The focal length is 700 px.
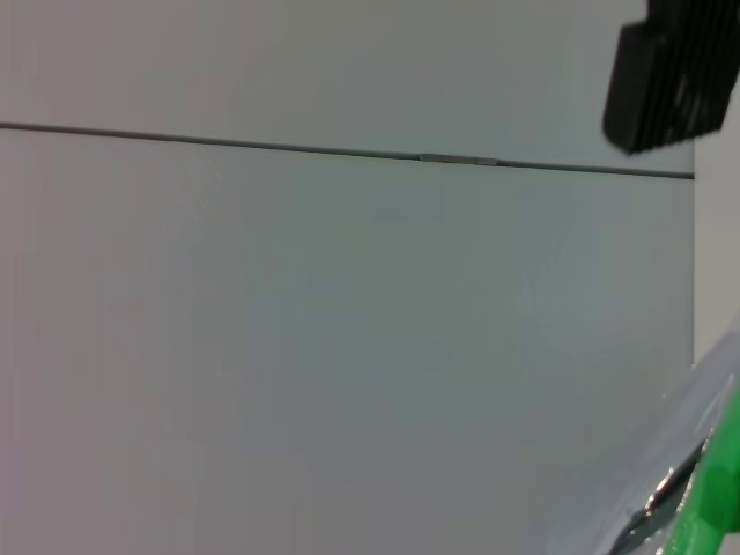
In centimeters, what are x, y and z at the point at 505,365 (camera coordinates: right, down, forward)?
(8.1, 4.8, 39.9)

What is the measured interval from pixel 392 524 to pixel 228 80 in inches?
10.26

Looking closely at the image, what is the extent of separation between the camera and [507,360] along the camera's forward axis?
39.9 cm

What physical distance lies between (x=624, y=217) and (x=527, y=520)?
0.179 meters

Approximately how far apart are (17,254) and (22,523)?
5.80 inches

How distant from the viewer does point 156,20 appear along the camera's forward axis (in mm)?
394

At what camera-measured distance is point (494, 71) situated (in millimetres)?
404

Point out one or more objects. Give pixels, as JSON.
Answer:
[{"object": "zipper", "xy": [715, 509]}]

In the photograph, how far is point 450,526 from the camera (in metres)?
0.383

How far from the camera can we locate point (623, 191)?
0.408 metres

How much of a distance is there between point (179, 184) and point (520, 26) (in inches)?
8.40

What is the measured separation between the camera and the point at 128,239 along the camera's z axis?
39.7cm

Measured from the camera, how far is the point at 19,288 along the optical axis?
0.394 m

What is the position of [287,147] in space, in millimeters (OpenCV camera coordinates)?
(-43, -76, 401)

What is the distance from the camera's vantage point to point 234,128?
0.399 meters
